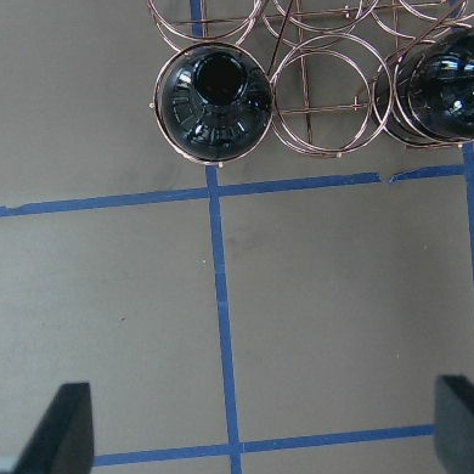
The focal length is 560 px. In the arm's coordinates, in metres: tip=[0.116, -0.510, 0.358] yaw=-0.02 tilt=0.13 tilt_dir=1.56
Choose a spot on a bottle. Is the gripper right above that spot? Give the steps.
Bottle: pixel (473, 83)
Going straight down, the gripper lands at: (233, 261)
Error right in the picture ≈ 0.144 m
Error up in the picture ≈ 0.124 m
Picture right, in the arm's axes = (cos(yaw), sin(yaw)) = (cos(-0.02), sin(-0.02)) = (1.000, -0.020)
Picture up, in the arm's axes = (-sin(yaw), cos(yaw)) = (0.020, 1.000)
Move = error right × picture right + error up × picture up = 0.144 × (1.000, -0.020) + 0.124 × (0.020, 1.000) = (0.146, 0.121) m
Target = tip + move = (0.116, -0.510) + (0.146, 0.121) = (0.262, -0.389) m
Distance to move = √(0.146² + 0.121²) = 0.190 m
Lined up (within 0.02 m)? 0.190 ≥ 0.02, so no
